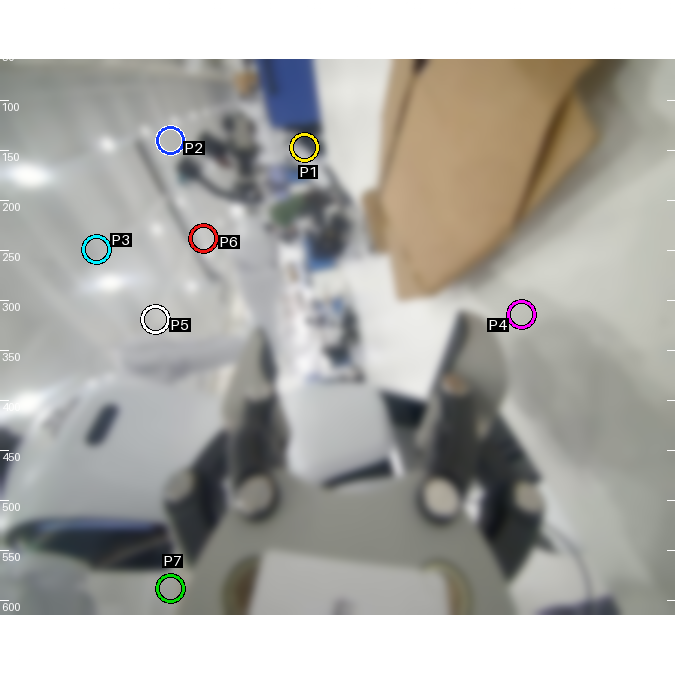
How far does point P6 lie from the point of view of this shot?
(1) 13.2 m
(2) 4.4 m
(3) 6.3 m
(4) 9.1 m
3
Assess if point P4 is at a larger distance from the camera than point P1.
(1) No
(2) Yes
1
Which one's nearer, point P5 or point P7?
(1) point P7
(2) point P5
1
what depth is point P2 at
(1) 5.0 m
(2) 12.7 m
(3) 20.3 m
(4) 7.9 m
1
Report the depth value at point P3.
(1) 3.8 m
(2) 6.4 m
1
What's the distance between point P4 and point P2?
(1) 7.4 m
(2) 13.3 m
1
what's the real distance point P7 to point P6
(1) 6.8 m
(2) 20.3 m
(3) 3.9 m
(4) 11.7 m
1
